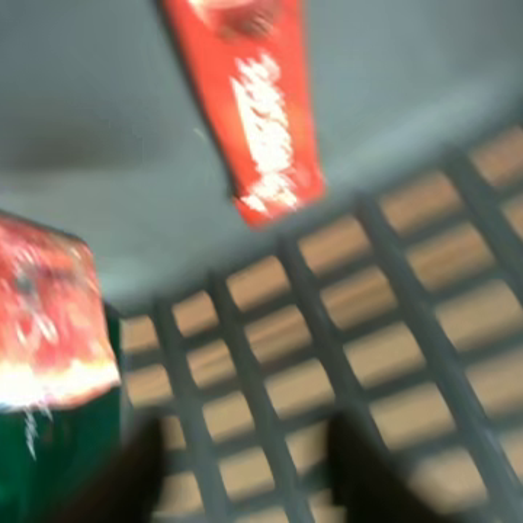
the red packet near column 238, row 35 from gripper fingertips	0.08 m
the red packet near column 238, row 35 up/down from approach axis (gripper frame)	up: 0.07 m
